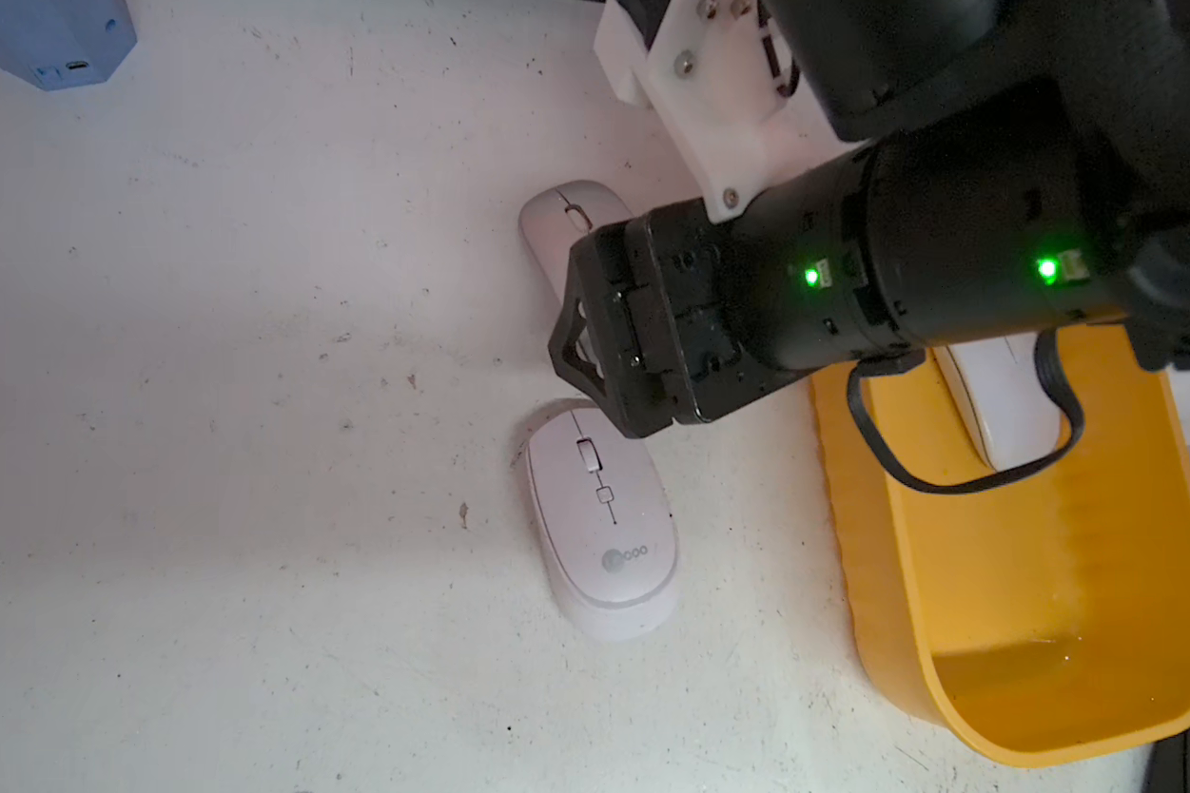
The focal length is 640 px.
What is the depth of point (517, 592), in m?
0.29
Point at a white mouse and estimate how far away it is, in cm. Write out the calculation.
Location: (598, 495)
Endpoints: (575, 408), (633, 637)
Span in pixels = sqrt((633 - 575)^2 + (637 - 408)^2) = 236 px
Actual span: about 9.9 cm
Depth = focal length * actual span / span in pixels = 640 * 9.9 / 236 = 26.8 cm
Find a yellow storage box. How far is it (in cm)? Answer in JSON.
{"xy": [1036, 599], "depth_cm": 34.1}
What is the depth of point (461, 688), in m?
0.28
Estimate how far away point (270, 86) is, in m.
0.31
